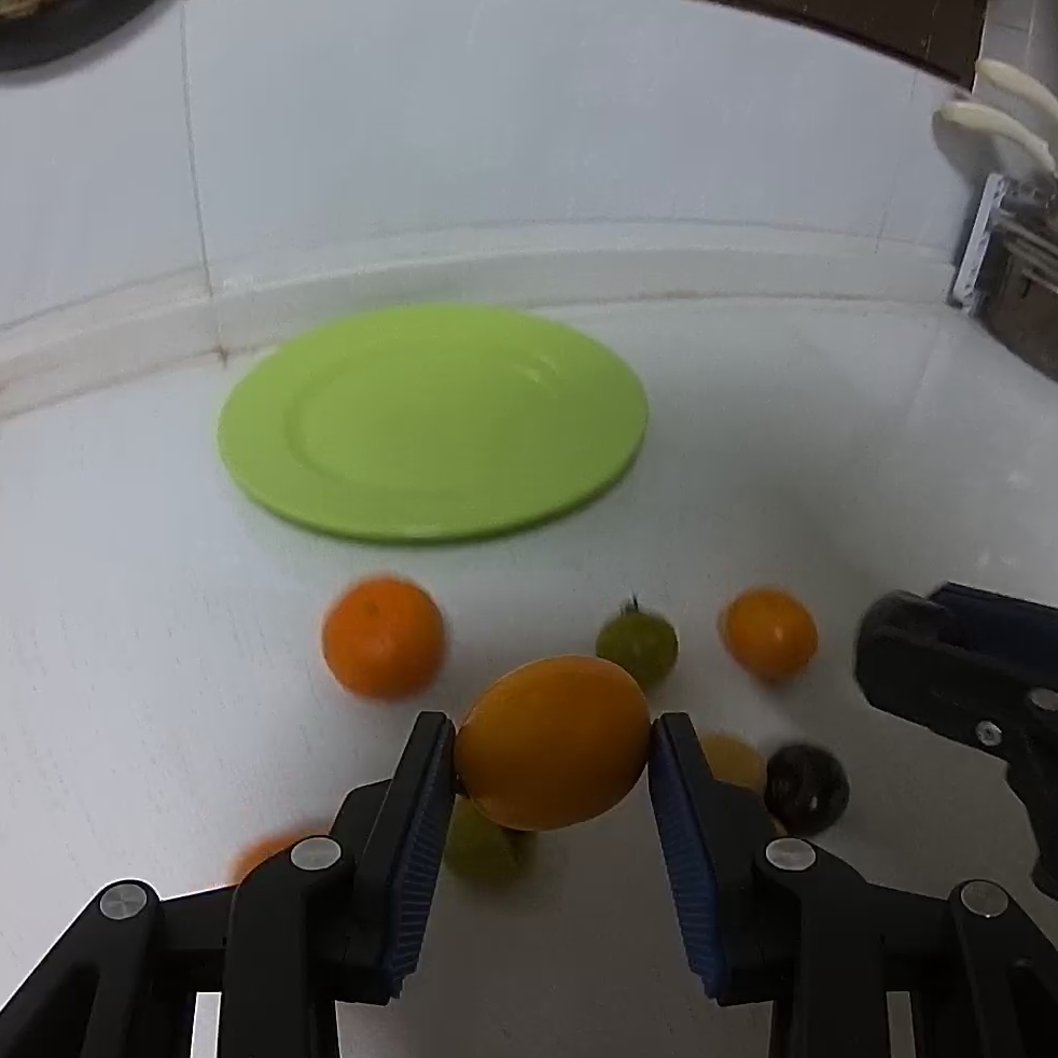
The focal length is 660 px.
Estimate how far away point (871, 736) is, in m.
0.215
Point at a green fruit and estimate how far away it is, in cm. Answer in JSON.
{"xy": [638, 648], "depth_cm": 21.3}
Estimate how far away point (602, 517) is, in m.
0.291
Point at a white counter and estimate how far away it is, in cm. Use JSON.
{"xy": [129, 694], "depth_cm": 20.6}
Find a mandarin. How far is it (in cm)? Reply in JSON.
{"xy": [383, 640], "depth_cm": 19.7}
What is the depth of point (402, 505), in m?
0.271
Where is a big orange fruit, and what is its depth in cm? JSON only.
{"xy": [555, 742], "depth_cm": 10.6}
